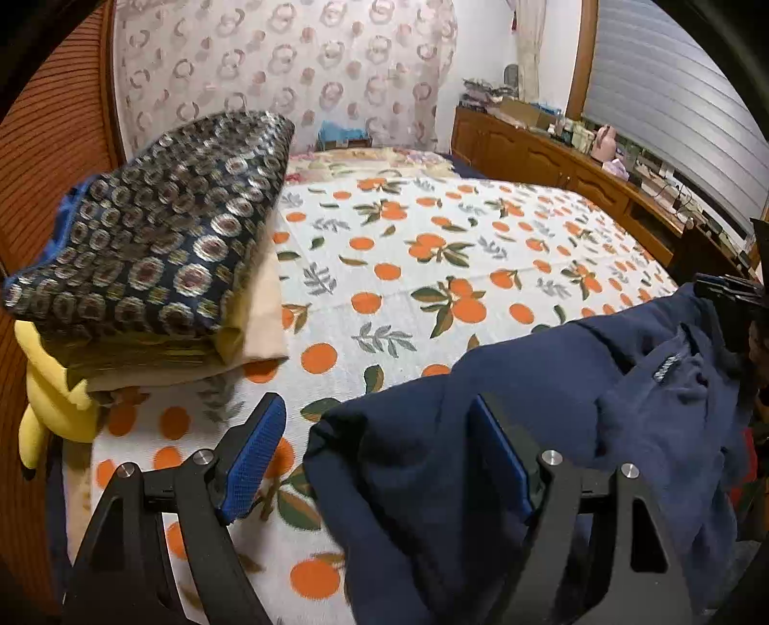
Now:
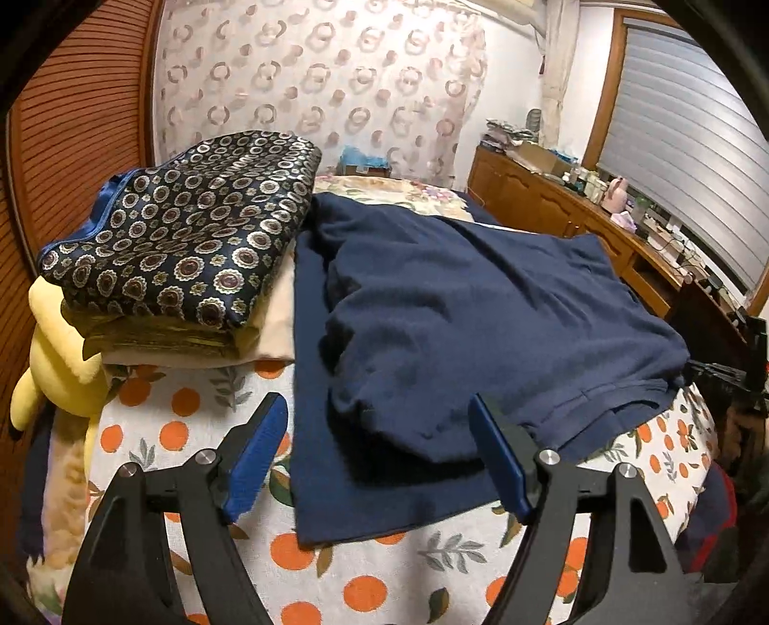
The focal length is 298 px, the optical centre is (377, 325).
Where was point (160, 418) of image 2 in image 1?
[151, 444]
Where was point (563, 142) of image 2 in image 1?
[544, 95]
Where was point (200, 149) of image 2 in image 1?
[162, 143]
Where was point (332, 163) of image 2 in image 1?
[311, 141]
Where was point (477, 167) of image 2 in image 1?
[459, 127]
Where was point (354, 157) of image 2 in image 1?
[332, 132]
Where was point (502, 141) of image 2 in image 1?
[481, 99]
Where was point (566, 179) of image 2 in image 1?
[551, 131]
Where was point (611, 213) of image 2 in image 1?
[601, 162]
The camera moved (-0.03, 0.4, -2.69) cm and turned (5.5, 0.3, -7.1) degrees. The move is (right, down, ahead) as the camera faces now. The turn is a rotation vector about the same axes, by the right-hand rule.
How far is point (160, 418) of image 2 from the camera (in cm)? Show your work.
Match in image 1: (151, 444)
Lens distortion: too large to triangulate
Depth ≈ 13.6 cm
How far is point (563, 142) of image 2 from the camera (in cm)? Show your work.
Match in image 1: (544, 95)
Lens distortion: too large to triangulate
Depth ≈ 150.3 cm
